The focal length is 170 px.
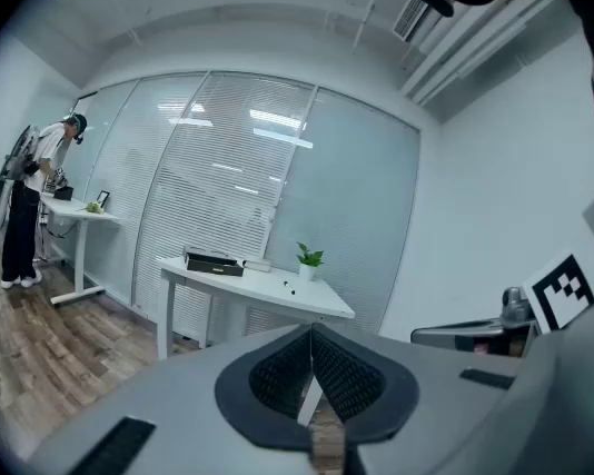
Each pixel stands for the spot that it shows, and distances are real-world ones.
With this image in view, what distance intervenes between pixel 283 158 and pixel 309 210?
45.3cm

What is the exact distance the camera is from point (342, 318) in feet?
1.984

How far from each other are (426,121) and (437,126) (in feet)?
0.545

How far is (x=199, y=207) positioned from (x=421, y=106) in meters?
2.421

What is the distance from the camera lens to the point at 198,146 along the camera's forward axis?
3.908 ft

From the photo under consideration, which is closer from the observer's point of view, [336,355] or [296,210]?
[336,355]

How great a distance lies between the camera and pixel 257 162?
121.1 cm

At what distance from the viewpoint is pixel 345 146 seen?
4.112 feet

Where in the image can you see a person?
(29,189)

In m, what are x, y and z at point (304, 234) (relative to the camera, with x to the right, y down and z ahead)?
(0.052, -0.025, 1.214)

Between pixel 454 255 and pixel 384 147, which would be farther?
pixel 384 147

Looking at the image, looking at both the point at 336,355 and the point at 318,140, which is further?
the point at 318,140

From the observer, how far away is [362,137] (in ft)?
4.149

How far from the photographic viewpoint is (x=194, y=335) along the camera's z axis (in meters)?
1.107

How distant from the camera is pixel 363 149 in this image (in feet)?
4.137

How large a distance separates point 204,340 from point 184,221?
2.999ft

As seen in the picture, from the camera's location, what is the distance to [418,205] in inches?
48.58

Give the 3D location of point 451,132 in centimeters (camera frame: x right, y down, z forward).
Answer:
(145.2, -104.1, 109.4)
